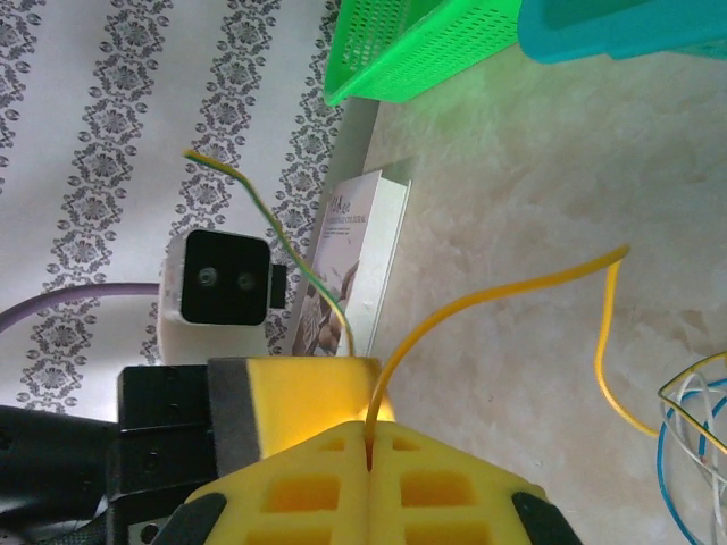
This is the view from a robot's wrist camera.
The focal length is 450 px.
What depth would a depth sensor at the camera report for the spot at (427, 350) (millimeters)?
402 mm
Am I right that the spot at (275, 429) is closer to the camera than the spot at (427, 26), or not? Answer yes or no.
yes
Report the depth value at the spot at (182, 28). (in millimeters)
605 mm
